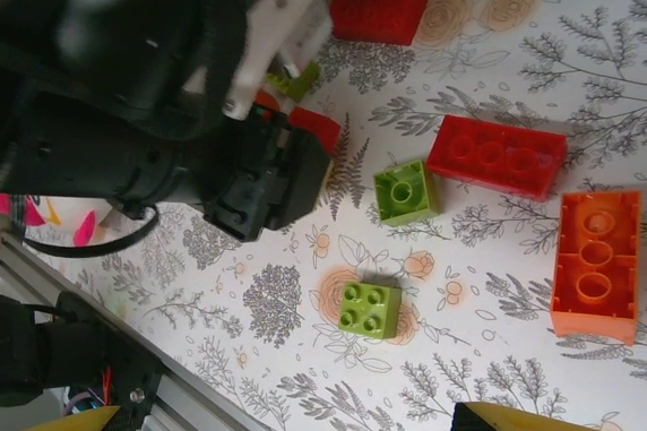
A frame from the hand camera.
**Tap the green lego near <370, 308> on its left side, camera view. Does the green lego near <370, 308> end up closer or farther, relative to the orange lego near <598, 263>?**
Closer

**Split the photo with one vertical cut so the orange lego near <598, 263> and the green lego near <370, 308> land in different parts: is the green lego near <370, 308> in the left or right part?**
Left

